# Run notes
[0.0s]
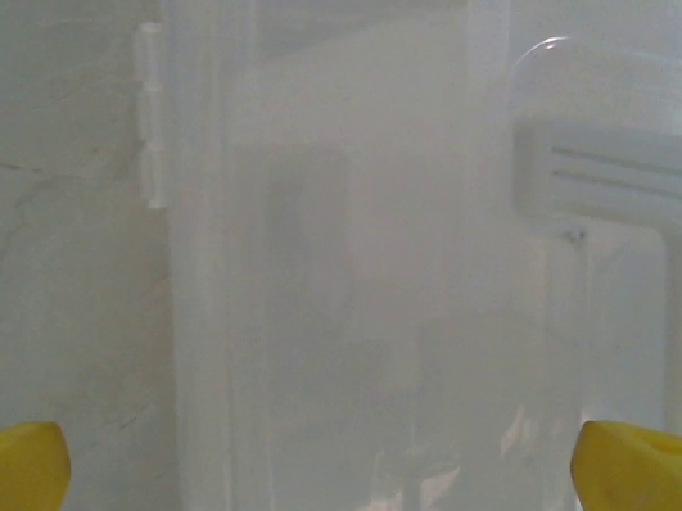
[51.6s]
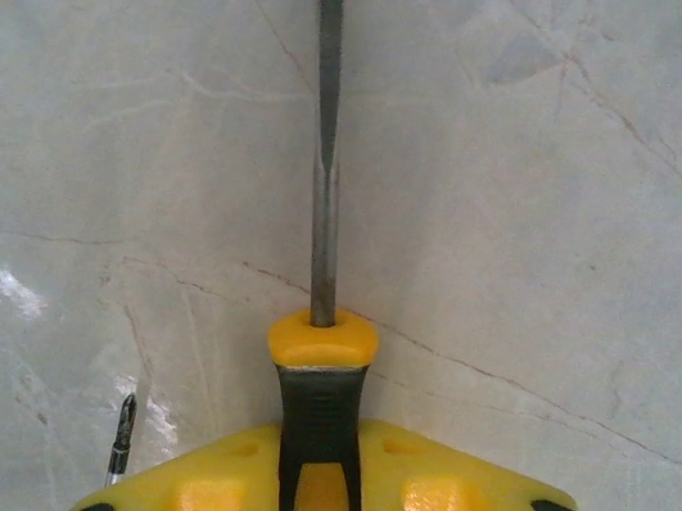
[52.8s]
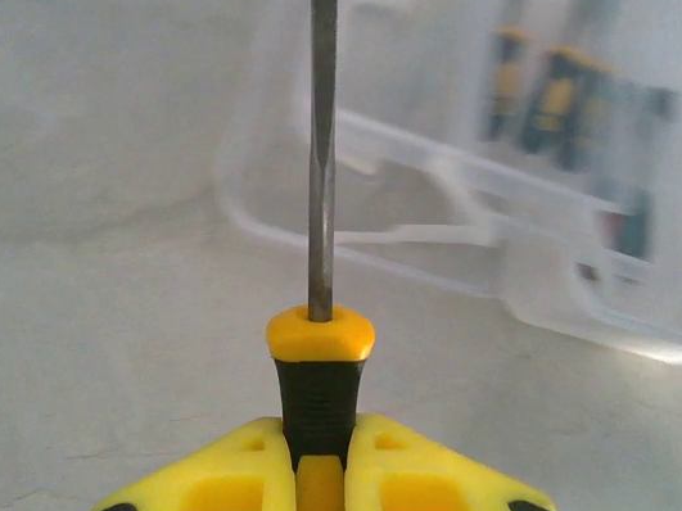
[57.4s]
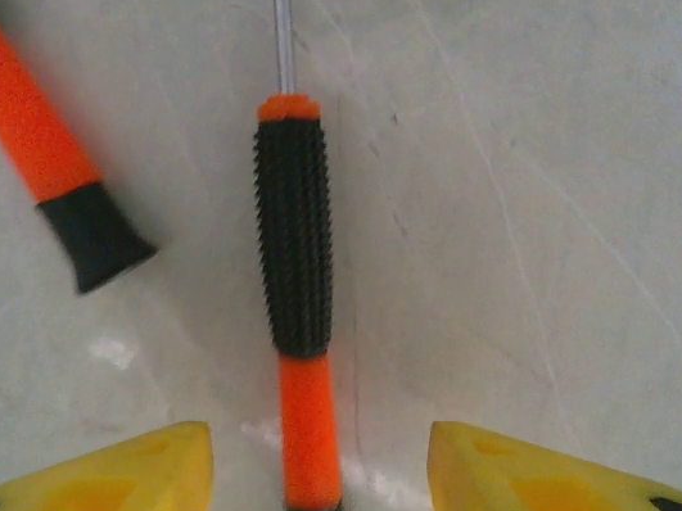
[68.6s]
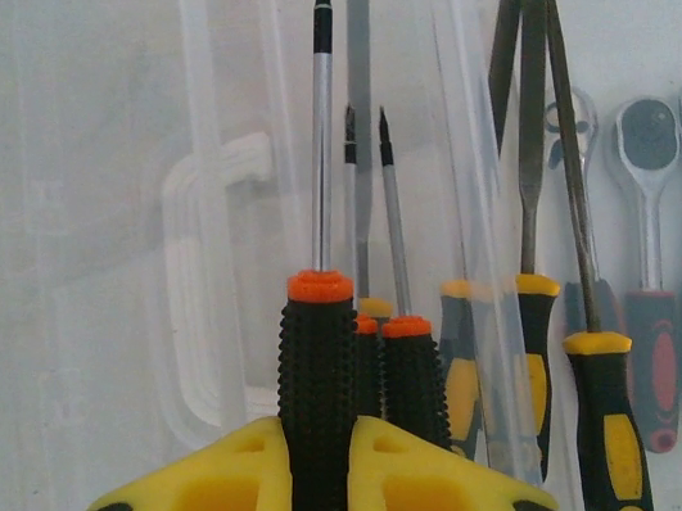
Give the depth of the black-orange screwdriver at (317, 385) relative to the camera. 83 mm
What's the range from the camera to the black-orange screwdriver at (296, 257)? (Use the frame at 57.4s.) 87 mm
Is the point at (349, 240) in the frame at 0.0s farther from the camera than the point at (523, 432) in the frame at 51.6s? yes
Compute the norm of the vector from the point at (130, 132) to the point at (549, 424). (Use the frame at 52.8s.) 288 mm
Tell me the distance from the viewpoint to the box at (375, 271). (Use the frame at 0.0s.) 217 mm
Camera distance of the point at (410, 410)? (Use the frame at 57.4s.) 106 mm
